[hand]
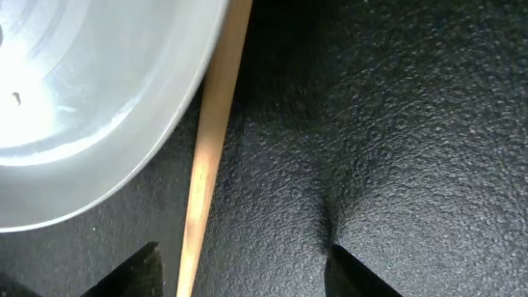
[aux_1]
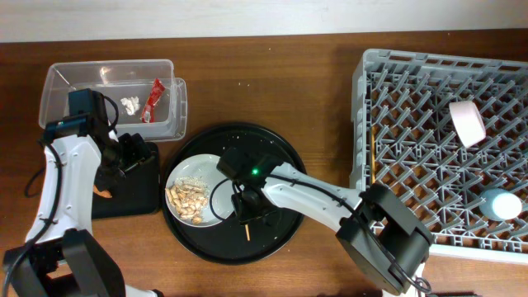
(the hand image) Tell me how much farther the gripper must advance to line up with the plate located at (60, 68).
around 16 millimeters
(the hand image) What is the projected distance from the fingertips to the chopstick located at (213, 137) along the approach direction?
around 11 millimeters
